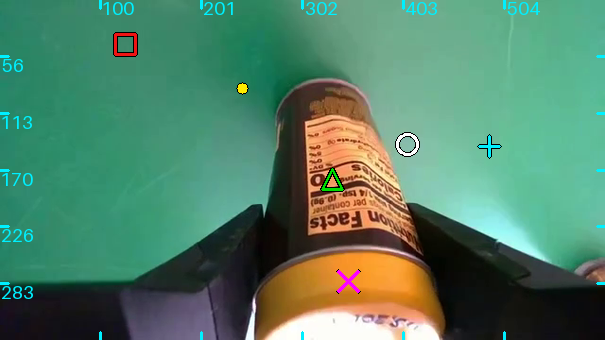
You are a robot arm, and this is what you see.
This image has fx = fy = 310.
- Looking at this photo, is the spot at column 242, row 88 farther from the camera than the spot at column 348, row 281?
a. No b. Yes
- b.
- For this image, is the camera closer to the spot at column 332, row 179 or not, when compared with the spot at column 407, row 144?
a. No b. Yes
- b.
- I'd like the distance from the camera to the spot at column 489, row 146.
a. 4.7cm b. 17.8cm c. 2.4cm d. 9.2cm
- b.
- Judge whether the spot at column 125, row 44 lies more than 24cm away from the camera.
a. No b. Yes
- a.
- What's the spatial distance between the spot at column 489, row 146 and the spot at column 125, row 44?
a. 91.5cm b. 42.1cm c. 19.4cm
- c.
